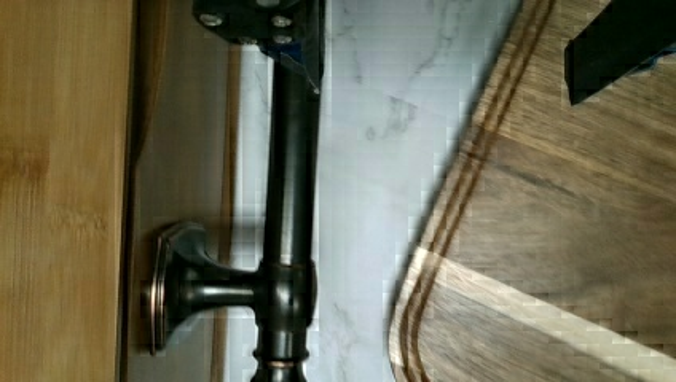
Q: I want to know how far the long black bar handle @ 289,198 is from the camera. (Unit: centimetres) Tell me briefly.
A: Looks like 20.5 centimeters.
Q: The point at 451,242: less than 60 centimeters from camera?
A: Yes.
Q: Quick one: depth of the point at 286,121 in centimetres? Tell me briefly.
A: Roughly 20.5 centimeters.
Q: Compute the depth of the point at 479,99 in camera coordinates. (Unit: centimetres) Tell me briefly.
A: Close to 26.9 centimeters.
Q: 40 centimeters — is the point at 490,237 closer than that to the camera?
A: Yes.
Q: What depth would a depth sensor at the camera report for the point at 55,194 in centimetres? Tell me briefly.
A: Estimated at 16.9 centimeters.
Q: For this image, determine the depth of the point at 118,253. (Unit: centimetres) Answer in a sentence.
A: It's 16.8 centimeters away.
